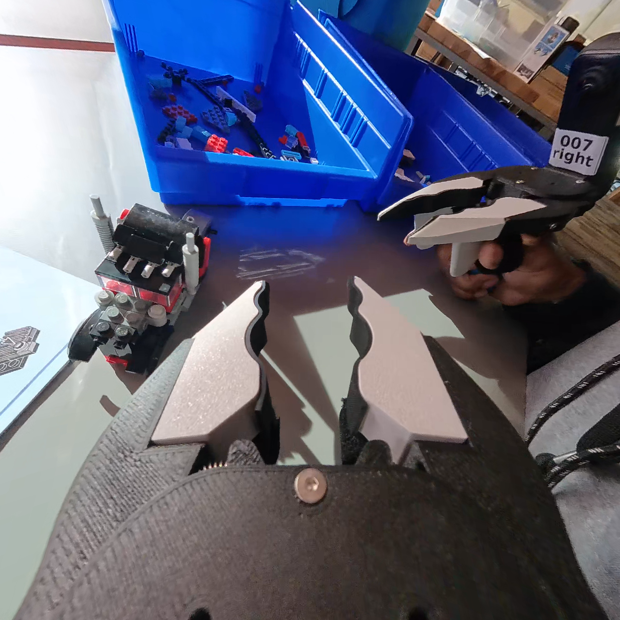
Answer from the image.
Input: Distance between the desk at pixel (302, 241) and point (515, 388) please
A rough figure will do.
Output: 250 mm
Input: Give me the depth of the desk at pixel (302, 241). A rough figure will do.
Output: 249 mm
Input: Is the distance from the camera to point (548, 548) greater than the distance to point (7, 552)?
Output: No
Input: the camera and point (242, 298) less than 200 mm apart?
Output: Yes
